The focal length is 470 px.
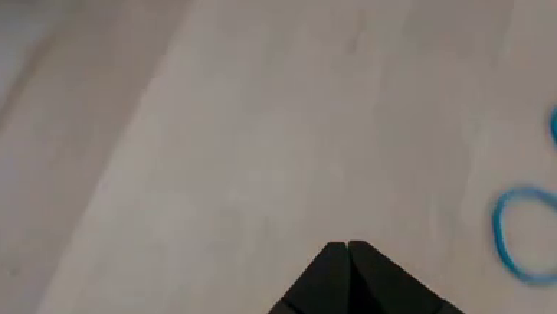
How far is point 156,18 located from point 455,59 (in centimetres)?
13.6

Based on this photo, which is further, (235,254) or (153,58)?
(153,58)

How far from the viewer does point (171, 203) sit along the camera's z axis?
0.606 feet

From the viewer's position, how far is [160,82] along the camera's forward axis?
20.1cm

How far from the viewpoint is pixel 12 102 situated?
0.193 m

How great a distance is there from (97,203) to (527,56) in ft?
0.663

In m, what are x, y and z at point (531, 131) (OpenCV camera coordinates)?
(0.113, -0.011, 0.206)

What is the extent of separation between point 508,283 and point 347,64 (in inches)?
4.51

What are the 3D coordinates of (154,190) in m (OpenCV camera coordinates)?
(-0.049, 0.014, 0.186)

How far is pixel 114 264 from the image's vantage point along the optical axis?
0.176m

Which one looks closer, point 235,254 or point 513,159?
point 235,254

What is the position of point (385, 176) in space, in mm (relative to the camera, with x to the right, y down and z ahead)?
(45, 8, 195)

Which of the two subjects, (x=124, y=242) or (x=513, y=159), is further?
(x=513, y=159)

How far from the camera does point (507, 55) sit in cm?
21.7

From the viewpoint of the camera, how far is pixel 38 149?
18.8 cm

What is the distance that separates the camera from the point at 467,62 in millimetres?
214

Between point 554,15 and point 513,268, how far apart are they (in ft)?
0.418

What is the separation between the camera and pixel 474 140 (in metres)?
0.203

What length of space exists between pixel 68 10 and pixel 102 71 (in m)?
0.034

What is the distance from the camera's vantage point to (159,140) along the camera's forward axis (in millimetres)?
193

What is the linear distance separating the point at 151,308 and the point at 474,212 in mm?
135
